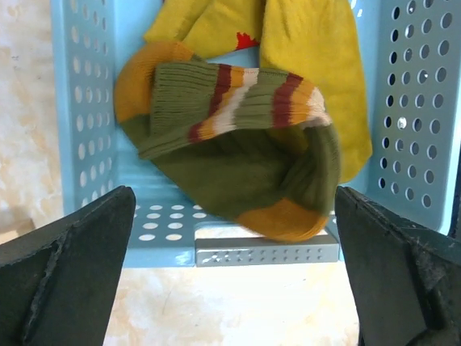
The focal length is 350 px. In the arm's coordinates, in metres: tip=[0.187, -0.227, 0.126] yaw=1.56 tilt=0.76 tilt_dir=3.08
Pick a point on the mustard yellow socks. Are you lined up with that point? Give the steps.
Mustard yellow socks: pixel (307, 31)
Spot straight below the gripper: (226, 164)
Offset right in the picture ≈ 0.052 m
Offset up in the picture ≈ 0.090 m
Picture right, in the arm's axes = (cos(yaw), sin(yaw)) = (cos(1.56), sin(1.56)) = (0.011, 1.000)
Picture up, in the arm's axes = (-sin(yaw), cos(yaw)) = (-1.000, 0.011)
Move = offset right * picture right + offset up * picture up = 0.052 * (0.011, 1.000) + 0.090 * (-1.000, 0.011) = (-0.089, 0.053) m
Goal = tip + move = (0.187, -0.227) + (-0.089, 0.053) = (0.098, -0.174) m
Distance to move = sqrt((-0.089)^2 + 0.053^2) = 0.104 m
Lined up (within 0.02 m)? 0.104 >= 0.02, so no
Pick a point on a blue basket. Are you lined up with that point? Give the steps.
Blue basket: pixel (76, 79)
Spot straight below the gripper: (226, 164)
Offset right in the picture ≈ -0.079 m
Offset up in the picture ≈ 0.052 m
Picture right, in the arm's axes = (cos(yaw), sin(yaw)) = (cos(1.56), sin(1.56)) = (0.011, 1.000)
Picture up, in the arm's axes = (-sin(yaw), cos(yaw)) = (-1.000, 0.011)
Move = offset right * picture right + offset up * picture up = -0.079 * (0.011, 1.000) + 0.052 * (-1.000, 0.011) = (-0.053, -0.078) m
Goal = tip + move = (0.187, -0.227) + (-0.053, -0.078) = (0.134, -0.305) m
Distance to move = sqrt((-0.053)^2 + (-0.078)^2) = 0.094 m
Lined up (within 0.02 m)? 0.094 >= 0.02, so no
